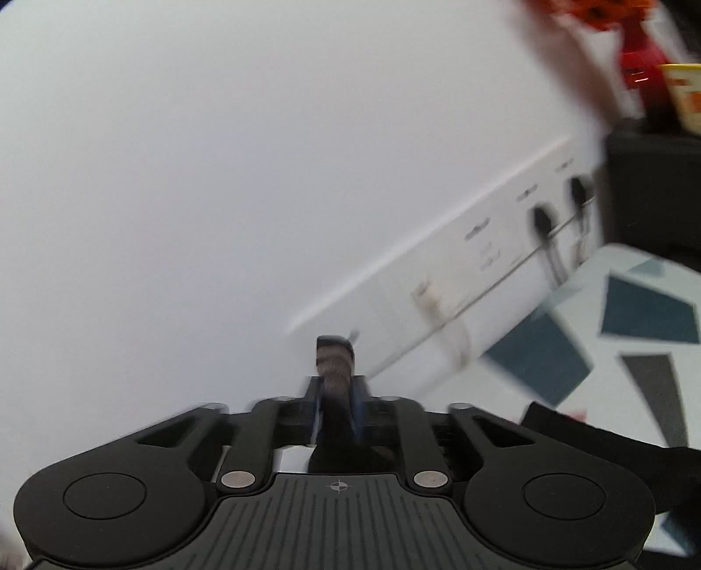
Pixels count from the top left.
the depth at the surface at (112, 361)? (Unit: centimeters)
about 28.2 centimeters

Which is the far one, the surface at (263, 45) or the surface at (454, 387)?
the surface at (454, 387)

Estimate the camera's range to the surface at (492, 54). (Unit: centimeters)
about 25.7 centimeters

